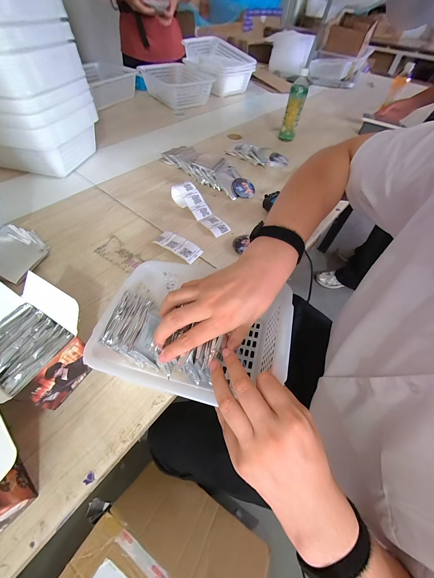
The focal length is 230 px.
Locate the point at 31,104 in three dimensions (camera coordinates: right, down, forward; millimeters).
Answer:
(-426, -424, 517)

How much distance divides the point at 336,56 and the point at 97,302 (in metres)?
2.27

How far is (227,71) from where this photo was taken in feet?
3.70

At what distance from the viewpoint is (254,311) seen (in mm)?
286

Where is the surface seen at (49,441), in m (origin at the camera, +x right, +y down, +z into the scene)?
(-0.230, 0.211, 0.310)

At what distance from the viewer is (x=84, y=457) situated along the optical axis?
30.2cm

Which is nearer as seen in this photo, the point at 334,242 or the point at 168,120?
the point at 168,120

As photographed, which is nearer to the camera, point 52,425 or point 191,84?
point 52,425

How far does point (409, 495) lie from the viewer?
9.12 inches

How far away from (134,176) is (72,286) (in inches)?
17.15

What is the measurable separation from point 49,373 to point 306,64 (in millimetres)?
2415

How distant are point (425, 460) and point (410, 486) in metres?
0.03

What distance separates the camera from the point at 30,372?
28.3cm

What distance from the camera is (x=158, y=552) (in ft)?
1.99

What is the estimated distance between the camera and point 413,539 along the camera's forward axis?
22.1 centimetres

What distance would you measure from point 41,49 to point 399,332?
35.54 inches

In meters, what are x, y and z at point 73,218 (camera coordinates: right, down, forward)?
(-0.373, -0.183, 0.588)

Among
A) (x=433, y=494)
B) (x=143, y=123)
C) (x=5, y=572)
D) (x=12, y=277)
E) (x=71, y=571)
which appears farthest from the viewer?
(x=143, y=123)

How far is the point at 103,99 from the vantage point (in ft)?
3.39

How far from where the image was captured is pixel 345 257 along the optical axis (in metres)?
1.58

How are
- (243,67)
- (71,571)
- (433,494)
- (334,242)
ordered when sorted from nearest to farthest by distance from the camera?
(433,494) → (71,571) → (243,67) → (334,242)

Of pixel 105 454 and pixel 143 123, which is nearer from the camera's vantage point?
pixel 105 454

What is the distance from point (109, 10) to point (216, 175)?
144.1 centimetres
